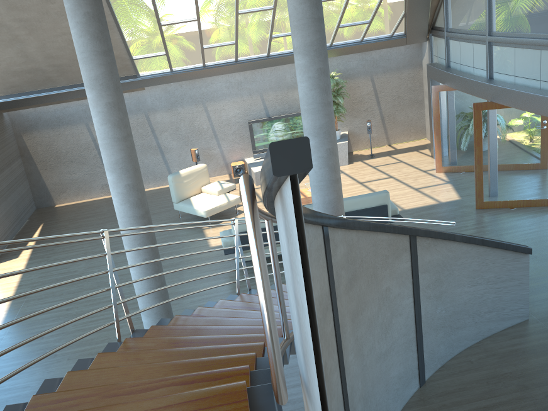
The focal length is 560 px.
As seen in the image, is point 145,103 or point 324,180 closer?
point 324,180

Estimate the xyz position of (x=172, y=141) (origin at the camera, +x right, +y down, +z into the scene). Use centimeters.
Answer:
(-266, -169, 1466)

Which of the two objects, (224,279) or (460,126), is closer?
(224,279)

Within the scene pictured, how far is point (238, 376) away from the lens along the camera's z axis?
7.79ft

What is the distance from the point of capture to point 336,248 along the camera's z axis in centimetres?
407

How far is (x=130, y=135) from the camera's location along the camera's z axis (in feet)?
20.3

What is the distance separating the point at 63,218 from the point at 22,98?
2936 mm

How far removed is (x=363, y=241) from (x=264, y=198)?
9.47 feet

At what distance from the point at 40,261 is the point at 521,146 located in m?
9.26

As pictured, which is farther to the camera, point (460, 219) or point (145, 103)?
point (145, 103)

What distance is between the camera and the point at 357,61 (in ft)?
48.5

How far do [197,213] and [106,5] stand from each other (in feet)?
14.1

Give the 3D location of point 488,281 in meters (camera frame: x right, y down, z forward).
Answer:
(2.45, 0.87, 6.37)

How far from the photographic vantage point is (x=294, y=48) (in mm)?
6212

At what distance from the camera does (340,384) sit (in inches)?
163

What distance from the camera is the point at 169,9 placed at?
10.4 metres

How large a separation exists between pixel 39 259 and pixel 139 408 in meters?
9.94

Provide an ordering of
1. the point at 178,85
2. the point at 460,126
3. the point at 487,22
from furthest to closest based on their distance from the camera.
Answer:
1. the point at 178,85
2. the point at 460,126
3. the point at 487,22

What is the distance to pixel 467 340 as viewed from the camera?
643 centimetres

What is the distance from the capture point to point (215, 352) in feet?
9.88

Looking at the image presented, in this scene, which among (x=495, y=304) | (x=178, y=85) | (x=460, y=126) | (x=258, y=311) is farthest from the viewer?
(x=178, y=85)

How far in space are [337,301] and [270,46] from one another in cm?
962

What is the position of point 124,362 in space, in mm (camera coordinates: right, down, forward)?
(-813, 858, 3045)
